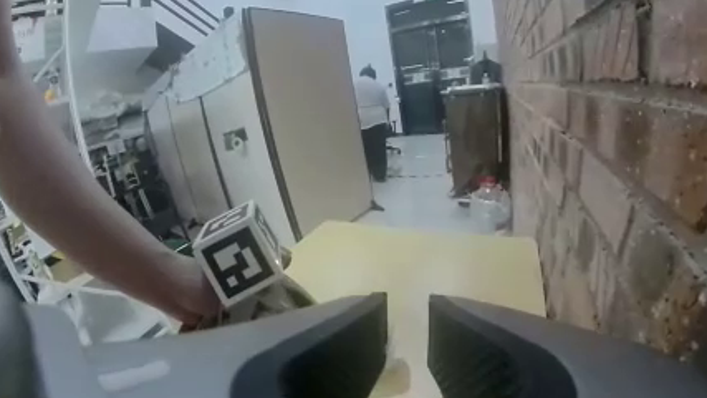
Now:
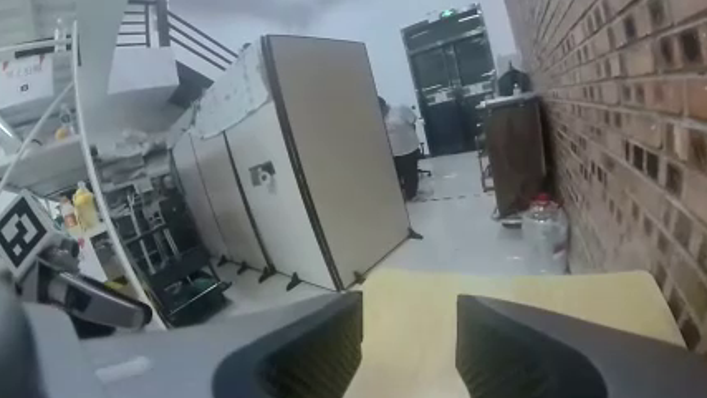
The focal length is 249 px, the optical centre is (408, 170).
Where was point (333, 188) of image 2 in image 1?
[301, 157]
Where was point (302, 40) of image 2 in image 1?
[282, 14]
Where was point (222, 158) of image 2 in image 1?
[197, 122]
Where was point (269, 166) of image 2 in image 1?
[242, 133]
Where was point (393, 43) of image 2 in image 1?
[375, 21]
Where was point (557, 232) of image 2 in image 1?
[499, 212]
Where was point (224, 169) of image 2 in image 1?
[198, 134]
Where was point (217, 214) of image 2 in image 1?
[189, 177]
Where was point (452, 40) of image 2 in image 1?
[436, 22]
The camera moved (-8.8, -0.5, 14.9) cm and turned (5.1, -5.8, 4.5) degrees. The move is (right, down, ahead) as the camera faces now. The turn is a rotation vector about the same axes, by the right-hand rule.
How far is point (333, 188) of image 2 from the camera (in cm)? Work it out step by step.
Match in image 1: (301, 157)
Lens distortion: small
With the camera's turn undone = (301, 157) rotated by (-5.1, 5.8, -4.5) degrees = (330, 186)
Disparity in x = 330 − 333 = -3 px, too small to triangulate
Depth by eye ≈ 170.3 cm
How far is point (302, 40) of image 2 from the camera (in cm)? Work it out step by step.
Match in image 1: (282, 14)
Lens distortion: too large to triangulate
Depth by eye ≈ 153.6 cm
